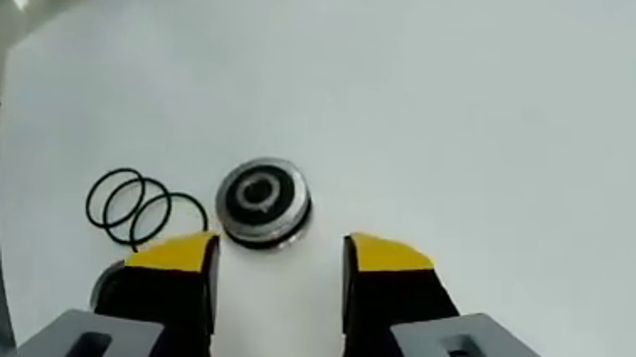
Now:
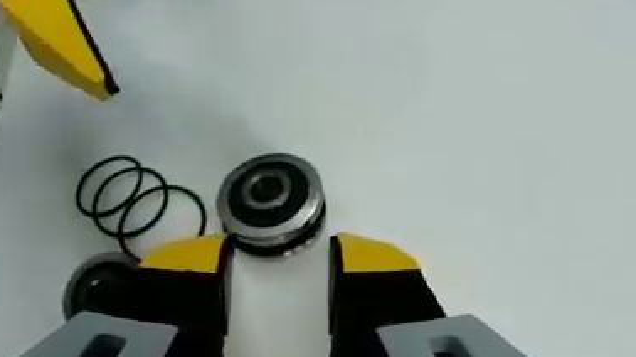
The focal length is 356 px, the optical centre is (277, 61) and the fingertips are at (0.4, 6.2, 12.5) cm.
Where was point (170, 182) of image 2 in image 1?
[172, 190]
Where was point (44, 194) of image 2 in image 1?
[55, 210]
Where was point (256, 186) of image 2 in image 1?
[249, 188]
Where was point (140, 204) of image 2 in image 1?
[146, 212]
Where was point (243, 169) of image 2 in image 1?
[236, 174]
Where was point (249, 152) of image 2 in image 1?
[241, 157]
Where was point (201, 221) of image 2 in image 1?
[203, 224]
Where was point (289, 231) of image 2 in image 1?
[281, 226]
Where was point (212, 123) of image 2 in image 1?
[202, 126]
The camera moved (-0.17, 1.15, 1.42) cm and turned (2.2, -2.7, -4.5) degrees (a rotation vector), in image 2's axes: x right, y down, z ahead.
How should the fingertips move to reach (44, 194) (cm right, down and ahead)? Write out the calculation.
In image 1: (55, 210)
Lens distortion: too large to triangulate
Estimated depth ≈ 17.1 cm
Right of the camera ≈ -14.1 cm
Down from the camera ≈ 8.0 cm
From the fingertips = (right, down, depth) - fingertips = (-14.1, 8.0, 17.1) - (0.4, 6.2, 12.5) = (-14.5, 1.8, 4.6) cm
Would closing now pinch that exact spot? no
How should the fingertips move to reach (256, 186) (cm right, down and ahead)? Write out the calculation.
In image 1: (249, 188)
Lens distortion: small
Corrected for the turn = (249, 188) rotated by (-2.2, 2.7, 4.5) degrees = (255, 201)
Parallax in y = 201 - 186 = 15 px
Pixels from centre = 201 - 61 = 140 px
Depth = (focal length · move down - pixels from centre · move ahead) / parallax = (356 · 1.15 - 140 · 1.42) / 15 = (409.4 - 198.8) / 15 = 210.6 / 15 = 14.0 cm
Right of the camera ≈ -0.8 cm
Down from the camera ≈ 5.1 cm
From the fingertips = (right, down, depth) - fingertips = (-0.8, 5.1, 14.0) - (0.4, 6.2, 12.5) = (-1.2, -1.1, 1.5) cm
Would closing now pinch that exact spot? maybe
